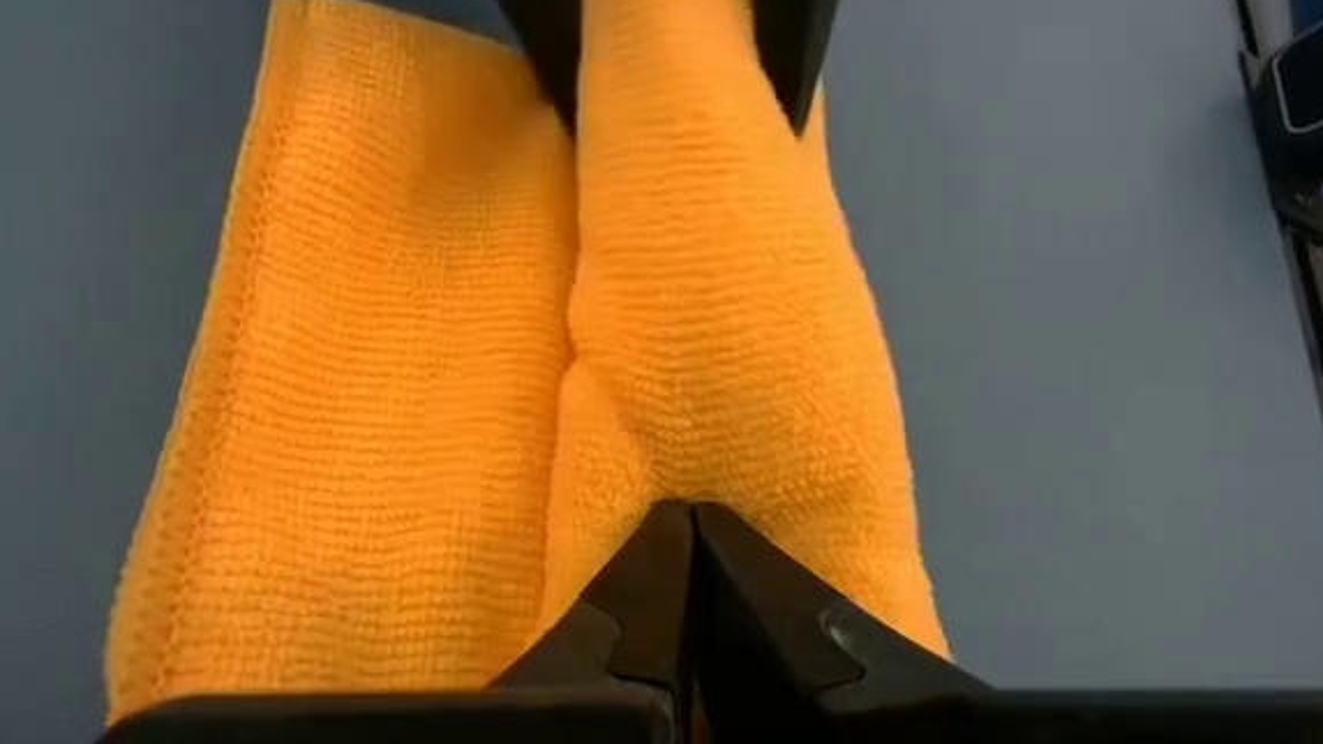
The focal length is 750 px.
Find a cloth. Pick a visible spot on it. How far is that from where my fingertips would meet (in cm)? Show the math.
Where the fingertips would meet: pixel (685, 540), depth ~ 11.0 cm
Cloth: pixel (541, 331), depth ~ 13.0 cm
Ahead = object depth - fingertip depth = 13.0 - 11.0 = 2.0 cm
Right of the fingertips ~ -2.3 cm
Down from the fingertips ~ -3.3 cm
Distance = sqrt(ahead**2 + right**2 + down**2) = sqrt(2.0**2 + (-2.3)**2 + (-3.3)**2) = 4.5 cm
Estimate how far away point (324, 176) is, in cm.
12.7
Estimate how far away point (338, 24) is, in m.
0.131
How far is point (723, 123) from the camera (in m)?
0.115
